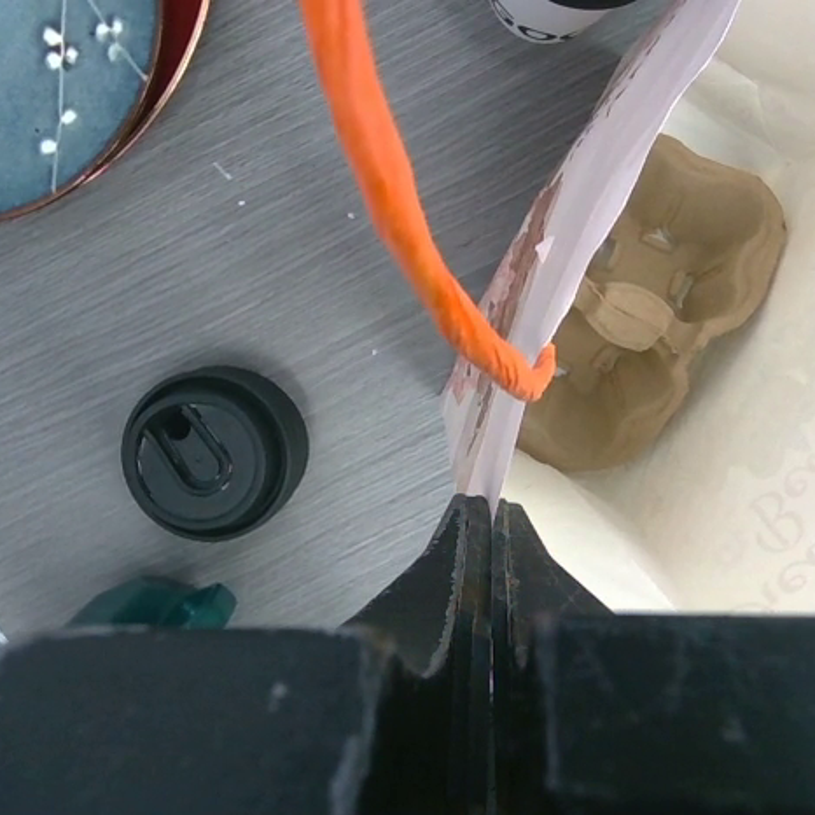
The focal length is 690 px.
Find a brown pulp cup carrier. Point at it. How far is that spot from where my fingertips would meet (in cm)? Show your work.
Where the fingertips would meet: at (488, 507), depth: about 14.9 cm
Brown pulp cup carrier: at (679, 275), depth: about 34.6 cm
Forward = object depth - fingertip depth = 34.6 - 14.9 = 19.7 cm
Right of the fingertips: about 9.2 cm
Down from the fingertips: about -9.3 cm
Straight-line distance = sqrt(forward^2 + right^2 + down^2) = sqrt(19.7^2 + 9.2^2 + (-9.3)^2) = 23.6 cm
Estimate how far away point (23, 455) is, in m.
0.373
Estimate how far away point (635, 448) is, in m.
0.348
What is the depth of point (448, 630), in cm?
7.5
